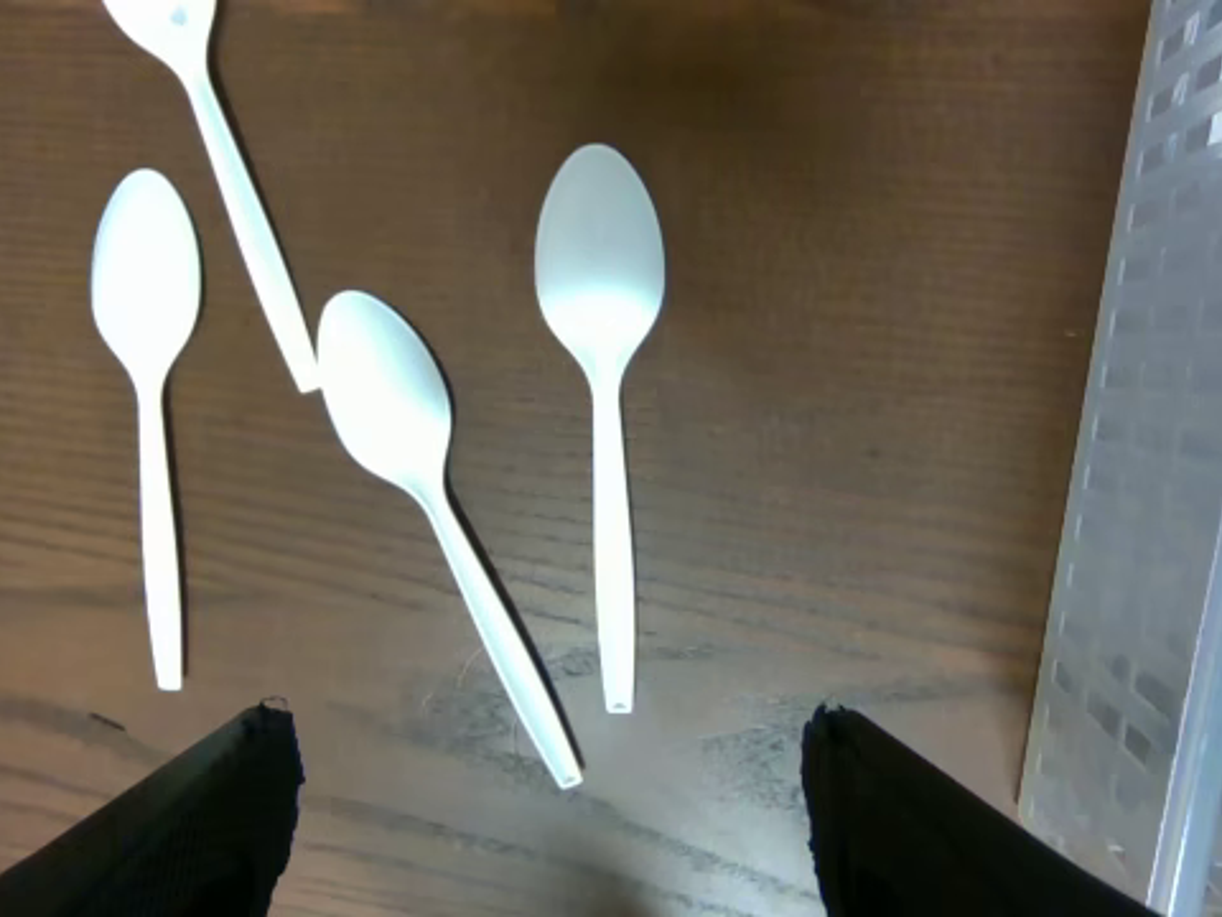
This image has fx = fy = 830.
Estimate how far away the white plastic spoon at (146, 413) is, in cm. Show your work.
Real size: about 14.1 cm
Edges: (146, 169), (146, 602)
Size in pixels = 602 - 169 = 433 px
Distance from the camera = focal length * real size / size in pixels = 830 * 14.1 / 433 = 27.0 cm
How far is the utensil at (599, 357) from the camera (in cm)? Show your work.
Real size: about 15.1 cm
Edges: (599, 146), (599, 653)
Size in pixels = 653 - 146 = 507 px
Distance from the camera = focal length * real size / size in pixels = 830 * 15.1 / 507 = 24.7 cm
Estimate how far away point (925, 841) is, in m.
0.07
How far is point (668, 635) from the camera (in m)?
0.25
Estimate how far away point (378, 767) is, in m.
0.27
